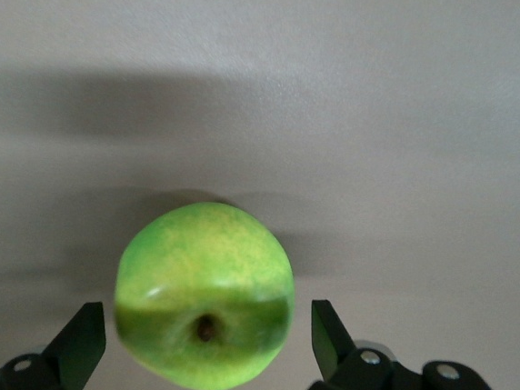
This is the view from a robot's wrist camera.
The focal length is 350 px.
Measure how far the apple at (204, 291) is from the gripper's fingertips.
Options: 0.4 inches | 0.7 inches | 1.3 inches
1.3 inches
